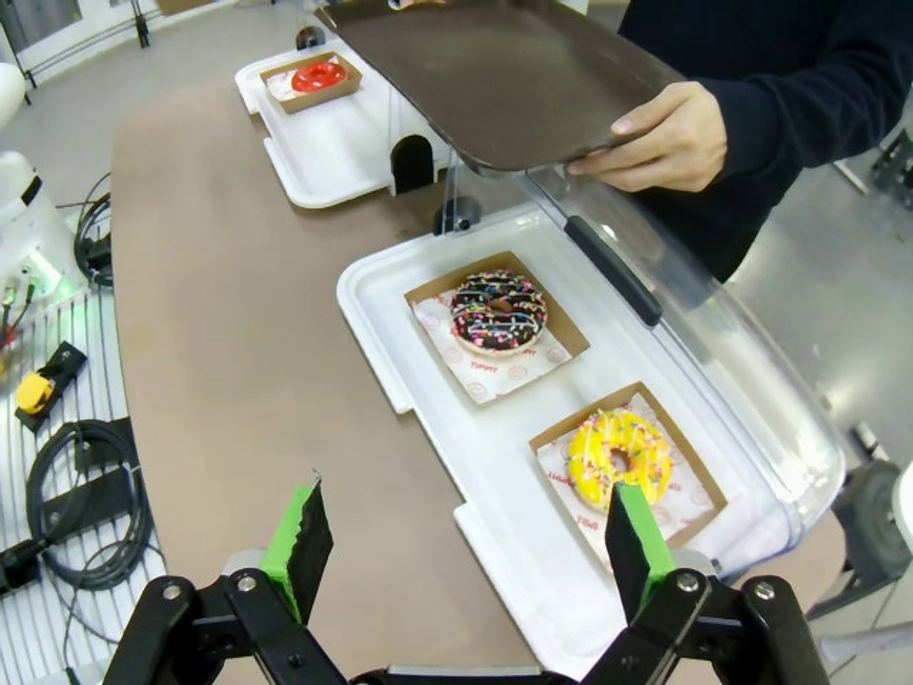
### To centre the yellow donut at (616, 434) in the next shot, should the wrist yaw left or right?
Right

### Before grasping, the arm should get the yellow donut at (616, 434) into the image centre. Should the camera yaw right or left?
Right

